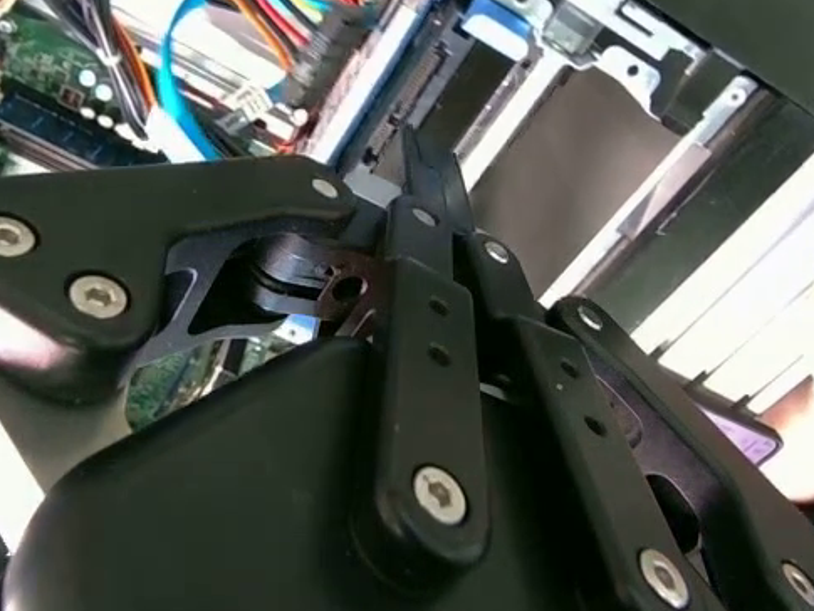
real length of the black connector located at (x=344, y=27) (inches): 1
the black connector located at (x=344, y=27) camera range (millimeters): 135
